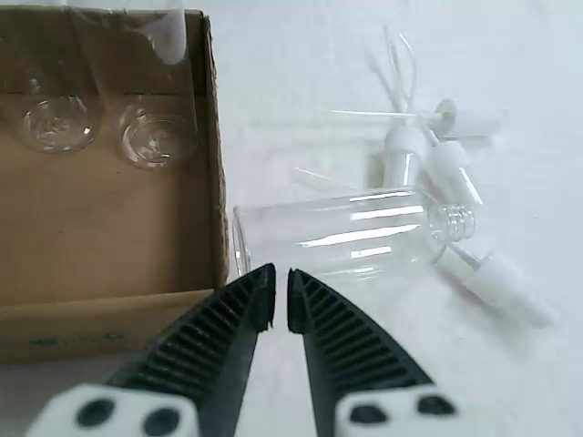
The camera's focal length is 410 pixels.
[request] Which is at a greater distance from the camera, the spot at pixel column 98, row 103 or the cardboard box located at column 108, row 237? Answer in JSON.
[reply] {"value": "spot at pixel column 98, row 103"}
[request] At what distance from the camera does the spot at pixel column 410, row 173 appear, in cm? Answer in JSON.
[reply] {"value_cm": 23.5}
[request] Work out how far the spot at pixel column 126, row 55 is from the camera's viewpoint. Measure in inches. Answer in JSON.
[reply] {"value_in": 8.3}
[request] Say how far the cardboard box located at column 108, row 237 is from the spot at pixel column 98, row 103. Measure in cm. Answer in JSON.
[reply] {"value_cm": 8.4}
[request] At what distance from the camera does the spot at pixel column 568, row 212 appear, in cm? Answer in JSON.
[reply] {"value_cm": 24.6}
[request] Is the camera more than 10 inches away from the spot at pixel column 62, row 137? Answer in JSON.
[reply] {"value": false}
